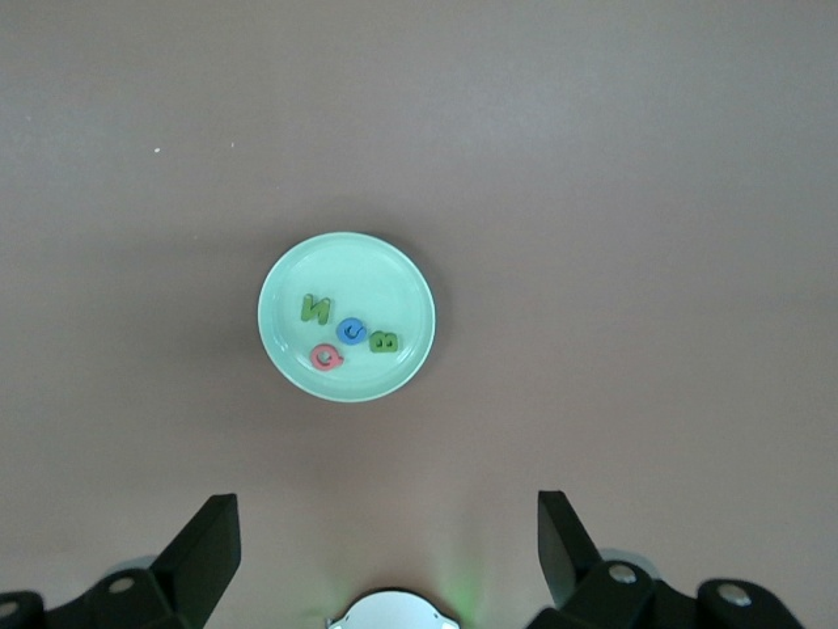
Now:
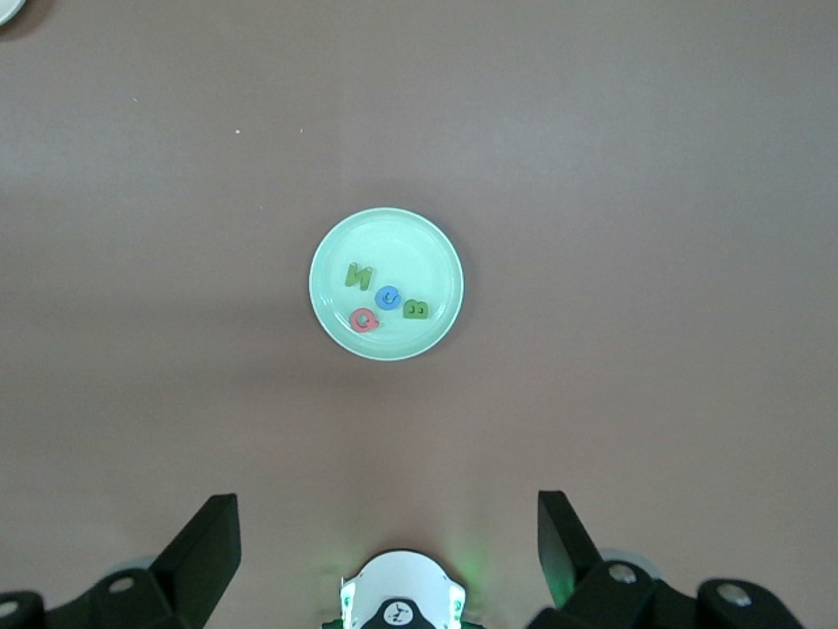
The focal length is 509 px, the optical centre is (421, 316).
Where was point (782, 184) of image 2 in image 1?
[801, 174]
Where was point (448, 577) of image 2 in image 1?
[440, 613]
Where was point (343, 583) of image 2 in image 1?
[329, 625]
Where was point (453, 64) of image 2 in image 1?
[407, 53]
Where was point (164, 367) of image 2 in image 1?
[109, 419]
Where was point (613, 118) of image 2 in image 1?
[602, 108]
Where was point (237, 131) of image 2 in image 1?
[157, 150]
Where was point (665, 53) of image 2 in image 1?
[663, 24]
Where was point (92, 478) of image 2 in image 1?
[46, 538]
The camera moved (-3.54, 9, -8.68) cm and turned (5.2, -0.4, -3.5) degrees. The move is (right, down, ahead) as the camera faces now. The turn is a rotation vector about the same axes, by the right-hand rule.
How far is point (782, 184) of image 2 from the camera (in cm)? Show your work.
Same point in image 1: (801, 174)
Lens distortion: small
Without the rotation = (801, 174) rotated by (-5.2, 0.4, 3.5) degrees = (806, 245)
Shift in y = 245 - 184 = 61 px
Pixels from centre = 245 - 316 = -71 px
Depth = (focal length * move down - pixels from centre * move ahead) / shift = (509 * 9 - (-71) * (-8.68)) / 61 = (4581 - 616.28) / 61 = 3964.72 / 61 = 65.0 cm
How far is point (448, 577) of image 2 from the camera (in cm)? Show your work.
Same point in image 1: (440, 613)
Lens distortion: small
Without the rotation = (440, 613) rotated by (-5.2, 0.4, 3.5) degrees = (424, 679)
Shift in y = 679 - 577 = 102 px
Pixels from centre = 679 - 316 = 363 px
Depth = (focal length * move down - pixels from centre * move ahead) / shift = (509 * 9 - 363 * (-8.68)) / 102 = (4581 - (-3150.84)) / 102 = 7731.84 / 102 = 75.8 cm
